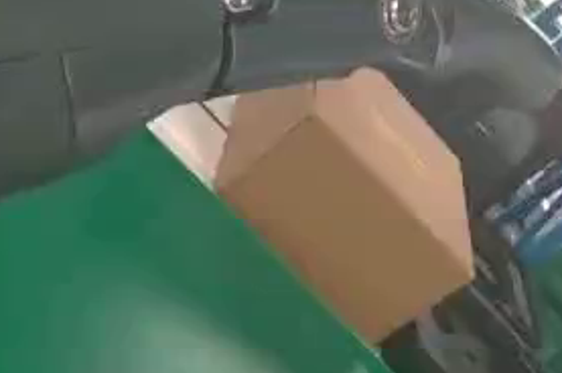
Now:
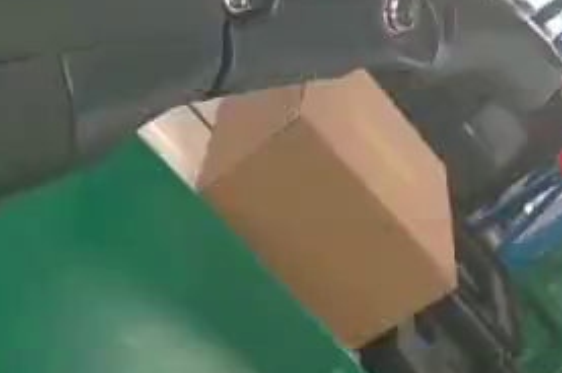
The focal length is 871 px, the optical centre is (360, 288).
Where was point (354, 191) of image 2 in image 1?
[369, 186]
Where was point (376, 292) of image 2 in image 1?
[395, 288]
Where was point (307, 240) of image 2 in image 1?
[324, 236]
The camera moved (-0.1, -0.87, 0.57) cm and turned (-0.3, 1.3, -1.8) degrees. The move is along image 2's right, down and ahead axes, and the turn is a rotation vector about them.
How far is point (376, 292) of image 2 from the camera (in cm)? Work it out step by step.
In image 1: (395, 288)
Lens distortion: small
Without the rotation = (395, 288) rotated by (0.3, -1.3, 1.8) degrees = (375, 284)
Parallax in y = 284 − 292 = -8 px, too small to triangulate
Estimated depth ≈ 72.1 cm
